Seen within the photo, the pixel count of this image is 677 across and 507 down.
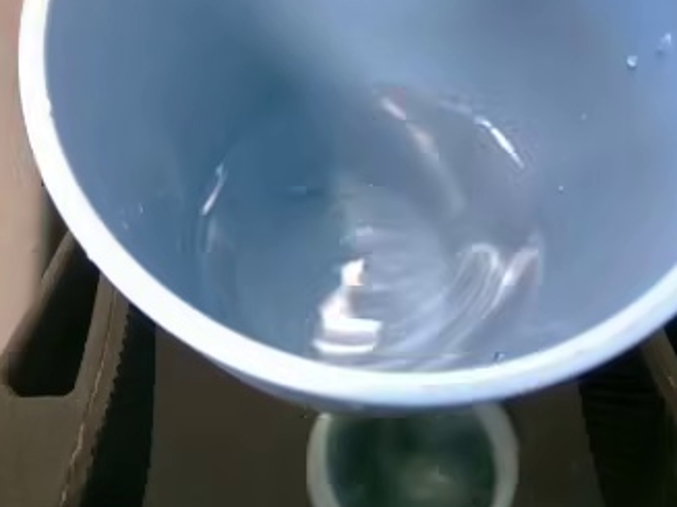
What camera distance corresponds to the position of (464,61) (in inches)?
5.11

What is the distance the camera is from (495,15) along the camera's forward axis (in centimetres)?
11.8

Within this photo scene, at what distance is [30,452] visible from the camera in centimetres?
7.4

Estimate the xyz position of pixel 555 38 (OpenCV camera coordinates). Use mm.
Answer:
(36, -36, 112)

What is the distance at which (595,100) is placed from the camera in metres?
0.110

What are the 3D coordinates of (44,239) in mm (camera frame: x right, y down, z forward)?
(-199, -10, 440)

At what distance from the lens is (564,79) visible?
0.116 meters

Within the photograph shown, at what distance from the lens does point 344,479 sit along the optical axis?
10.17 inches

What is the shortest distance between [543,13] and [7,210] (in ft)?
1.272

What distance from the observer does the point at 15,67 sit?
442mm

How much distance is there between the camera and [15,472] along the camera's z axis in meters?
0.072

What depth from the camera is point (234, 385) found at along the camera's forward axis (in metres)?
0.375

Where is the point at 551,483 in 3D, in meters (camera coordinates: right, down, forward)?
(0.100, 0.109, 0.328)
